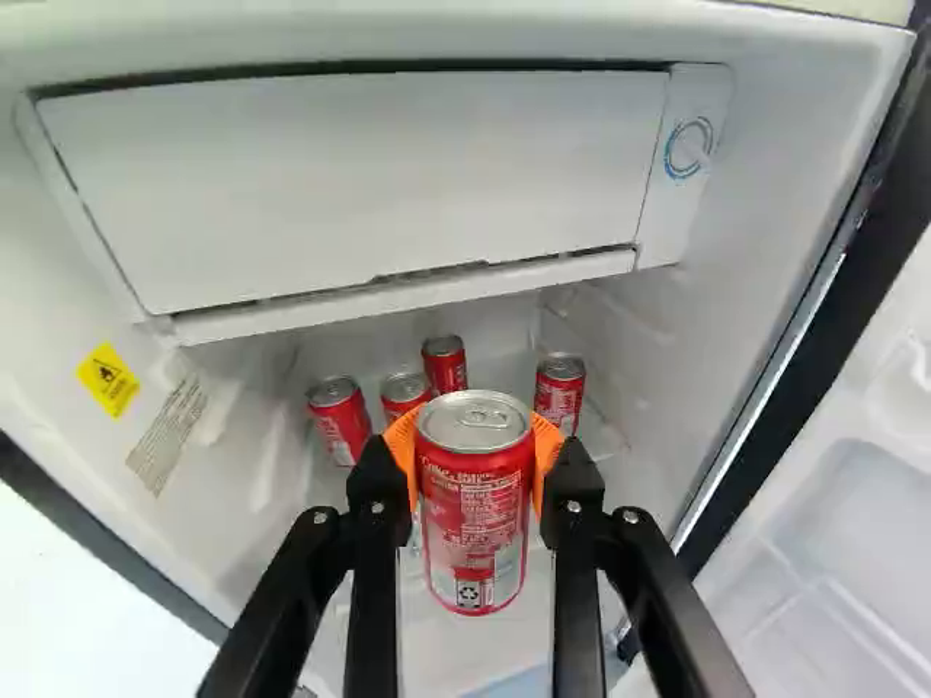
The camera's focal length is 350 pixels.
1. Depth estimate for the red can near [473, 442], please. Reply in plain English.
The depth of the red can near [473, 442] is 14.6 centimeters.
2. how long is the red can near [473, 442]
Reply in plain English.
A ruler laid along the red can near [473, 442] would read about 11.0 centimeters.
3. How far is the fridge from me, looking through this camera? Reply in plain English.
The fridge appears at a camera distance of 18.2 centimeters.
